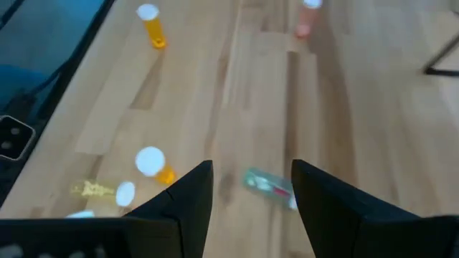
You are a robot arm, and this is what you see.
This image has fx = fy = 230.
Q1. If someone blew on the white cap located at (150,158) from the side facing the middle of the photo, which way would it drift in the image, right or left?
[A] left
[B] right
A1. A

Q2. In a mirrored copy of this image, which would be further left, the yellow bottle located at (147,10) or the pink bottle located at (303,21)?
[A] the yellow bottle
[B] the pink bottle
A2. B

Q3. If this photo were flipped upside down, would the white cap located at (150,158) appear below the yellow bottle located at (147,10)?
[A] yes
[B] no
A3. B

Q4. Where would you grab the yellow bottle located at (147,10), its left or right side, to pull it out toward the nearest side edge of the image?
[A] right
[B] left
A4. B

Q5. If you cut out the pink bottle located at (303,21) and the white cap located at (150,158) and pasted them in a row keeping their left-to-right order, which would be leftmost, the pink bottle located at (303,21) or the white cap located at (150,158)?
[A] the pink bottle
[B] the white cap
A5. B

